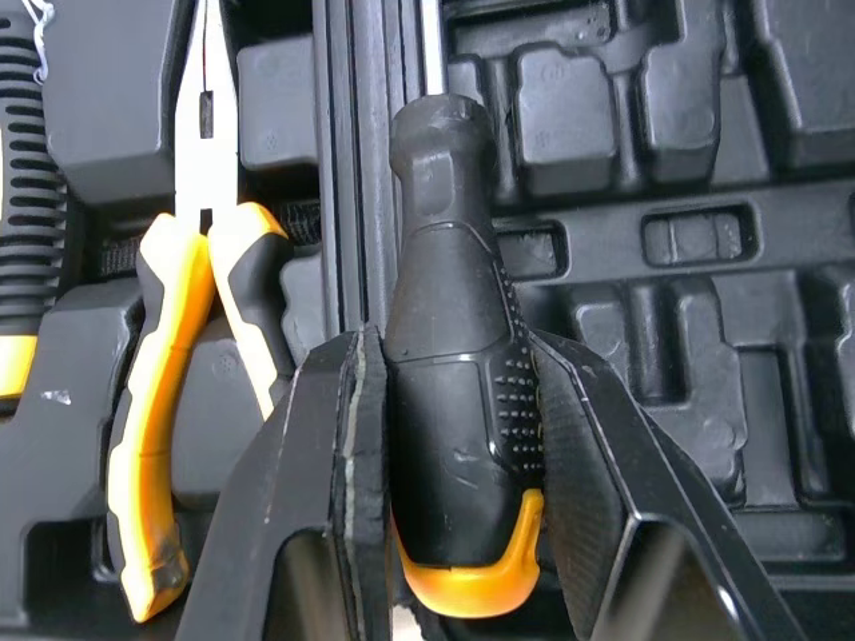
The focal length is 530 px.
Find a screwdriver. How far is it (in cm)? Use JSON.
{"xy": [448, 254], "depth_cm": 9.1}
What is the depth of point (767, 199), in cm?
11.4
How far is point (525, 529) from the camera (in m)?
0.078
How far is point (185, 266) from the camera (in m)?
0.126
